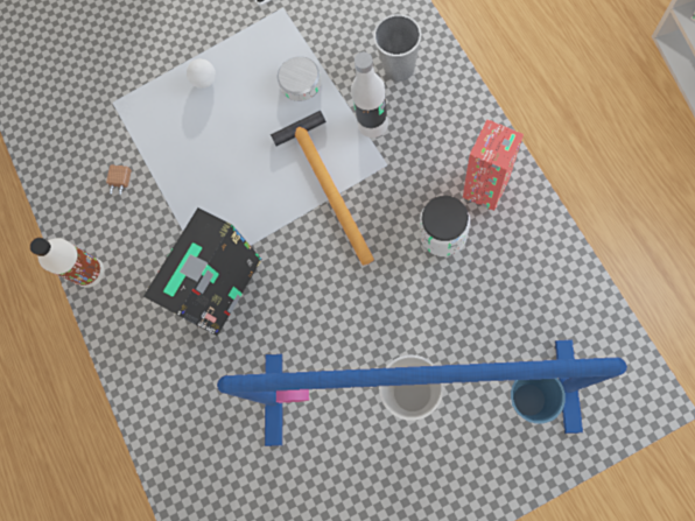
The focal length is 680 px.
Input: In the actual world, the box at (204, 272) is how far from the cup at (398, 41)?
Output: Roughly 0.61 metres
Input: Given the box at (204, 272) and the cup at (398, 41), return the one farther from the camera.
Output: The cup
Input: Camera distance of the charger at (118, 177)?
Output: Roughly 1.35 metres
